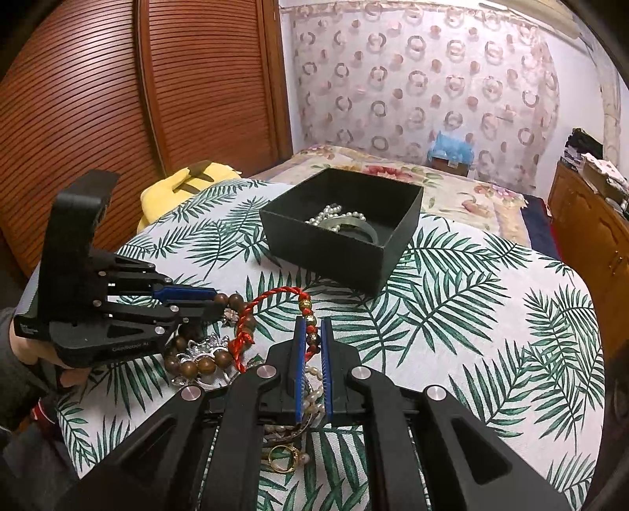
Q: How far does the yellow cushion at (181, 189) lie from the point of view of this shot? A rough figure will do.
A: 25 in
Q: The black box at (342, 252) closer than 20 in to the lens?
A: Yes
Q: How far away from the viewer does the brown slatted wardrobe doors at (157, 98) sit? A rough figure will do.
A: 24 in
Q: Is it the case that the silver ornament at (205, 350) is closer to the camera than the spot at (335, 136)?
A: Yes
Q: the camera and the spot at (371, 337) less than 4 in apart?
A: No
